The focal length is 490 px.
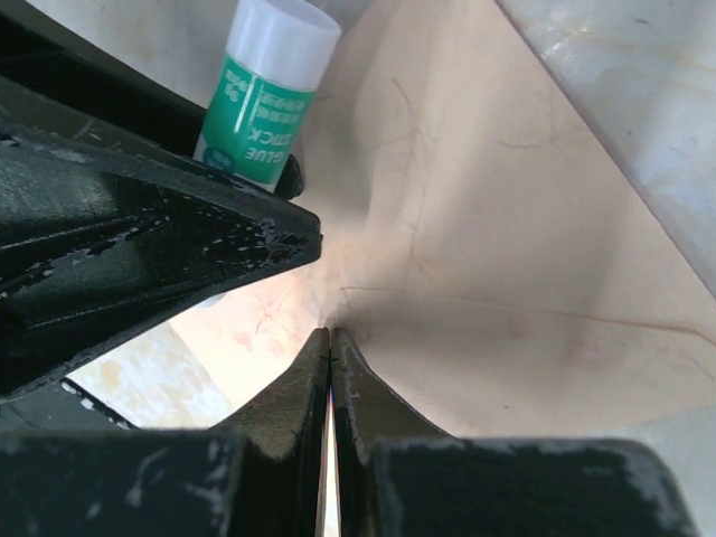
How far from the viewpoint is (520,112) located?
0.10 m

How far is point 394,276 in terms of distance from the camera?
0.13 metres

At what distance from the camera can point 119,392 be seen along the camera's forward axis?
24.5 cm

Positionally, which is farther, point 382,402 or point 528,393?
point 528,393

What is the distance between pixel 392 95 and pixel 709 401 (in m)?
0.10

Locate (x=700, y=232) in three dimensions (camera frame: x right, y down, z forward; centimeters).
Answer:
(6.6, -0.7, 9.5)

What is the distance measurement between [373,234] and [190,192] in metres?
0.05

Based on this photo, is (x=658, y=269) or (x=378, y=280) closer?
(x=658, y=269)

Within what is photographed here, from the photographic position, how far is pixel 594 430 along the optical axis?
0.12 meters

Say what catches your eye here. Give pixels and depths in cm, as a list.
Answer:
- envelope (497, 247): 11.5 cm
- glue stick (263, 94): 9.0 cm

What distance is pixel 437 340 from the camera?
0.13 m

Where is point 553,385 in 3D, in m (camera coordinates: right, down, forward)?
(0.048, 0.029, 0.121)

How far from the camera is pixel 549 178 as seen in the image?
103 mm

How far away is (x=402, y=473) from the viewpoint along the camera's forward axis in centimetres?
3.2

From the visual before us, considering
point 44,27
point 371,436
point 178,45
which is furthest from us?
point 178,45

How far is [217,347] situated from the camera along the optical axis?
0.609ft

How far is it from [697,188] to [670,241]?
11 mm

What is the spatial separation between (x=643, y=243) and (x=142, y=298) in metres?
0.11
